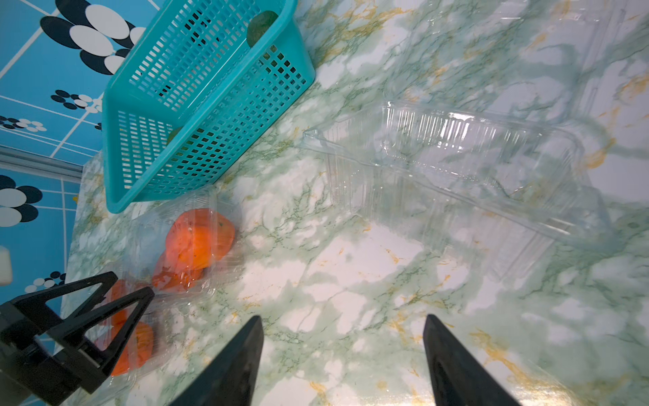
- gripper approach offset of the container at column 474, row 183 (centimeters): 13.7
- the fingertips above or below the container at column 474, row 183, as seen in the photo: below
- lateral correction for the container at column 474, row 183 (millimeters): 129 right
